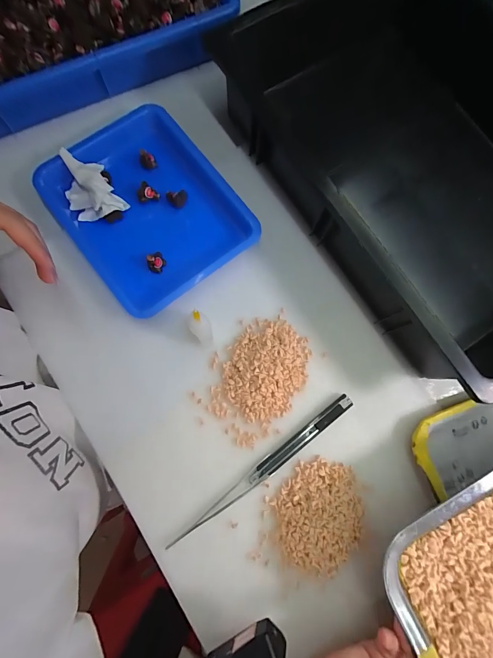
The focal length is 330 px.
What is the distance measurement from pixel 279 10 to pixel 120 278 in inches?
12.88

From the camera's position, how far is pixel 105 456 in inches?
13.39

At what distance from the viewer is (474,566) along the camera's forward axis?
10.55 inches

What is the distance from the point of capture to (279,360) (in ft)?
1.144

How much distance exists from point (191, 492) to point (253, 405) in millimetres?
111

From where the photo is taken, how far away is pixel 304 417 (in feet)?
1.168

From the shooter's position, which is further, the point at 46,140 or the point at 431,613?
the point at 46,140

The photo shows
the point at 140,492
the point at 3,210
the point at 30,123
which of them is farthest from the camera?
the point at 30,123

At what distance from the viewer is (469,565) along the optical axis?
0.882 feet

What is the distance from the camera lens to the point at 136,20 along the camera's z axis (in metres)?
0.359

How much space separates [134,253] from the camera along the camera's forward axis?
37.4cm

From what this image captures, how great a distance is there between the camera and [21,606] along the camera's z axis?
0.225 meters

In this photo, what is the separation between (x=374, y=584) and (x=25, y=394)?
37.5 cm

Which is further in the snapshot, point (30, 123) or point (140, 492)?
point (30, 123)

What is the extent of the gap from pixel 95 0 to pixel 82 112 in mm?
107

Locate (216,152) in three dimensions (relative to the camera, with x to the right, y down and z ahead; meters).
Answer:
(-0.039, -0.228, 0.425)

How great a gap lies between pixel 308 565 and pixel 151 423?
211 millimetres

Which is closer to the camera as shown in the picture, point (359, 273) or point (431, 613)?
point (431, 613)

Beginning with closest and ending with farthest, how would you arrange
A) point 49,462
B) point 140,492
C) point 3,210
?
point 3,210
point 49,462
point 140,492

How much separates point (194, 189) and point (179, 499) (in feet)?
1.104

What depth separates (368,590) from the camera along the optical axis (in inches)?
12.78

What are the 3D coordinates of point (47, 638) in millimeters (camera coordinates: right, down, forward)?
(-141, 219, 233)

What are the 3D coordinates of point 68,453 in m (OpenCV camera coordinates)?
(-0.170, 0.119, 0.314)
